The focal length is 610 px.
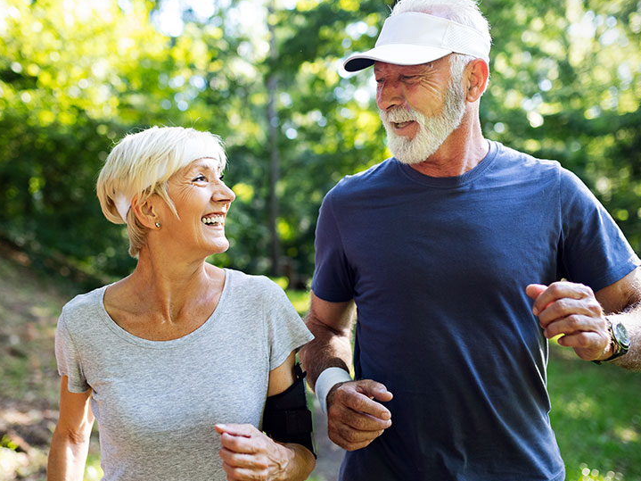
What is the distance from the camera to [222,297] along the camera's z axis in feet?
6.94

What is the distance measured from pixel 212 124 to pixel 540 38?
809 centimetres

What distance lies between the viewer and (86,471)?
4.58 meters

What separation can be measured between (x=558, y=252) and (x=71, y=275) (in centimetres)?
1084

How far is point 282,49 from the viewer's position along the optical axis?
1032cm

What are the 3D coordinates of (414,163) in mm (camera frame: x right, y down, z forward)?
(343, -282, 2281)

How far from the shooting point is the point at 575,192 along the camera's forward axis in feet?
7.21

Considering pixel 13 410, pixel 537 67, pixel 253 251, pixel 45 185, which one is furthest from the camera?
pixel 253 251

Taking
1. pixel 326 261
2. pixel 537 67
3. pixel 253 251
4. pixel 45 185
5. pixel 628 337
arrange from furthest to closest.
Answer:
pixel 253 251 > pixel 537 67 > pixel 45 185 > pixel 326 261 > pixel 628 337

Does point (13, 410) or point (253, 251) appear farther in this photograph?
point (253, 251)

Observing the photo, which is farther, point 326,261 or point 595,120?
point 595,120

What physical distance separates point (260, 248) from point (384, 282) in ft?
59.0

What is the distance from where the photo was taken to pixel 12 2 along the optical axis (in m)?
6.19

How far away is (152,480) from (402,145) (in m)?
1.43

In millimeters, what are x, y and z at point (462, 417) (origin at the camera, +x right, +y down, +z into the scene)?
(477, 597, 2095)

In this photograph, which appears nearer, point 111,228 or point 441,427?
point 441,427

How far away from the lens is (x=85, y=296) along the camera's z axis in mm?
2084

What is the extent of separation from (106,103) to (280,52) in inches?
120

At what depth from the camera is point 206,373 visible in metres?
1.99

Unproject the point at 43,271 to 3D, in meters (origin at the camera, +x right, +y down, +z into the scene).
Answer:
(-5.00, 0.56, 10.70)

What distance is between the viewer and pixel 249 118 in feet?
62.9

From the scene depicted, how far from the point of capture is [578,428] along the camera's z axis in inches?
316

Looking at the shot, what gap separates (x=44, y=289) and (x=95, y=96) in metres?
3.33
